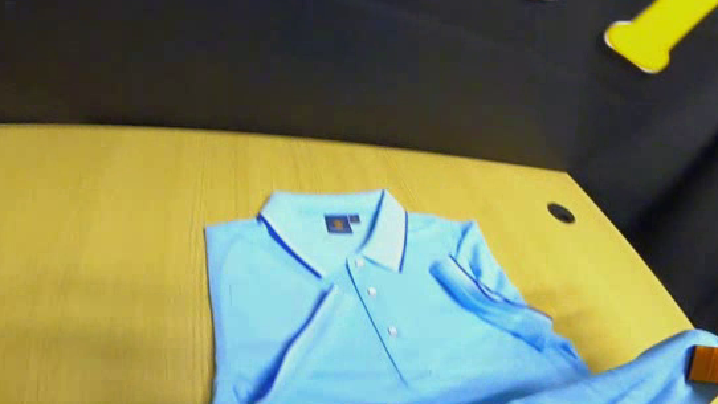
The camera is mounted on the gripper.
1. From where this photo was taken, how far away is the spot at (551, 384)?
around 35.1 centimetres
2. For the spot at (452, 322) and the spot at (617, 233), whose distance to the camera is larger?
the spot at (617, 233)
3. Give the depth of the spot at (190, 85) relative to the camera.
around 45.7 centimetres
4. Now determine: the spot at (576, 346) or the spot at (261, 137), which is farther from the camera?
the spot at (261, 137)
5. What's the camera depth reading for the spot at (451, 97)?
around 56.0 centimetres
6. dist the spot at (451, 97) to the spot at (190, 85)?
around 33.7 centimetres
